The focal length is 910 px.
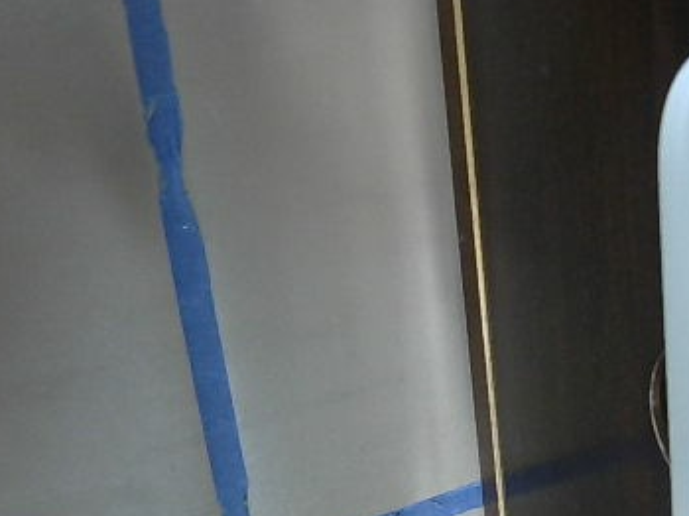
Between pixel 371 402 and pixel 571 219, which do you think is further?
pixel 371 402

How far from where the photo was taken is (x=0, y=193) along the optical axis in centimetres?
25.0

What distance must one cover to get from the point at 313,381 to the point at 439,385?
1.76 inches

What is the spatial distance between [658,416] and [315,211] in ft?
0.392

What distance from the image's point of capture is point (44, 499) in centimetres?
26.4

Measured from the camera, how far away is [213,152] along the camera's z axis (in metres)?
0.268

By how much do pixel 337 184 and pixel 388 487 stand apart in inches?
4.03

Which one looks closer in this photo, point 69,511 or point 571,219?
point 571,219

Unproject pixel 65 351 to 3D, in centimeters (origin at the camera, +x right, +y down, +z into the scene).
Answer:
(-7.6, 2.6, 26.1)

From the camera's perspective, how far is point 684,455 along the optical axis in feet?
0.501

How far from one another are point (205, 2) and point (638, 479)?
175mm

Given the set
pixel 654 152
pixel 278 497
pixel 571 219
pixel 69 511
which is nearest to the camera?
pixel 654 152

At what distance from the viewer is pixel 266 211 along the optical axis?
276 mm

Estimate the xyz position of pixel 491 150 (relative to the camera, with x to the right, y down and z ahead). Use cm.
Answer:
(4.4, -3.2, 27.0)

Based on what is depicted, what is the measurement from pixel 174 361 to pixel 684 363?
16.3 centimetres

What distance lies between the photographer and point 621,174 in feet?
0.705

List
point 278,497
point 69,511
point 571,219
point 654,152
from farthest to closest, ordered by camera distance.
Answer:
point 278,497 > point 69,511 > point 571,219 > point 654,152

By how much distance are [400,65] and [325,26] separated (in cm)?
2.6

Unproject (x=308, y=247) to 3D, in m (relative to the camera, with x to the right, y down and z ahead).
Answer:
(-0.011, -0.003, 0.282)

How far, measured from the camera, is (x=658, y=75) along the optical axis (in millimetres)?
196

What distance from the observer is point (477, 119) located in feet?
0.901

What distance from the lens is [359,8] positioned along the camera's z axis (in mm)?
278

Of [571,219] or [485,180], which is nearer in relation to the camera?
[571,219]
